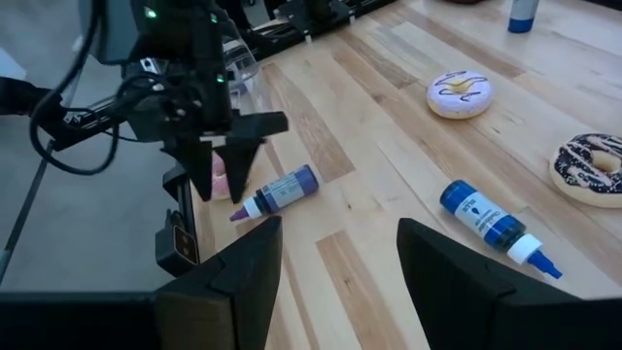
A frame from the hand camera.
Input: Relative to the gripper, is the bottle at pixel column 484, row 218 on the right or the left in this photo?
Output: Right.
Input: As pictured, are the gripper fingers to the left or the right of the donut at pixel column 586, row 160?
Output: Left.
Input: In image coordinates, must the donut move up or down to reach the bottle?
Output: Down.
